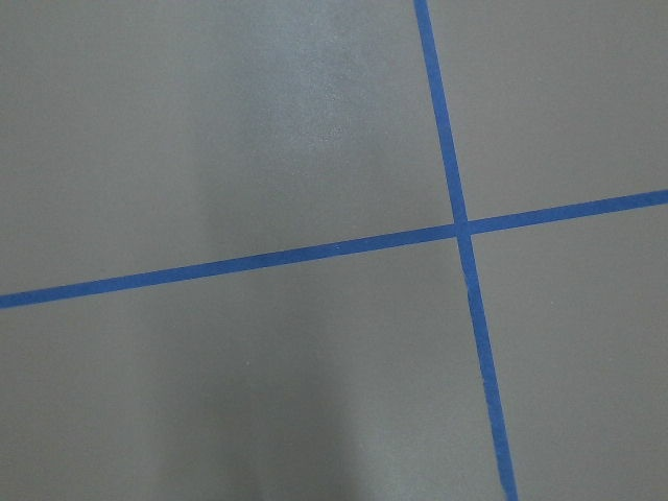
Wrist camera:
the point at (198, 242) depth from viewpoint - 14.2 in
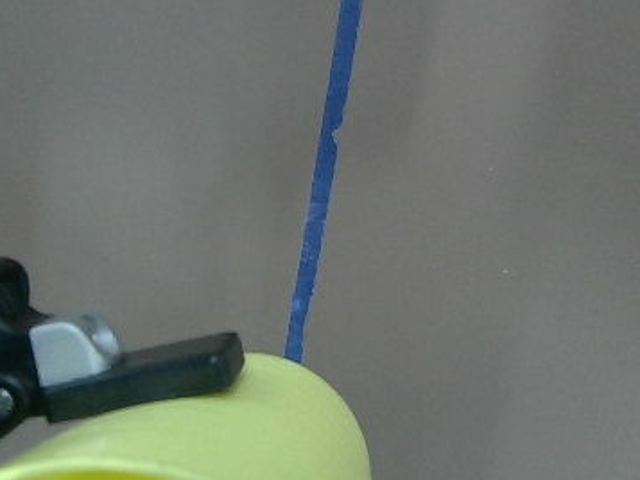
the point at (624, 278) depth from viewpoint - 12.4 in
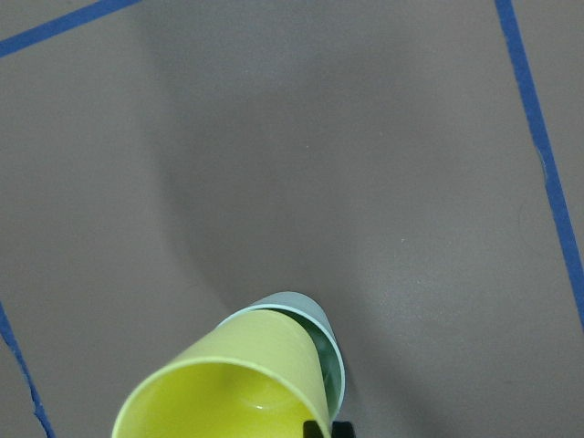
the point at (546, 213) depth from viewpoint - 11.2 in
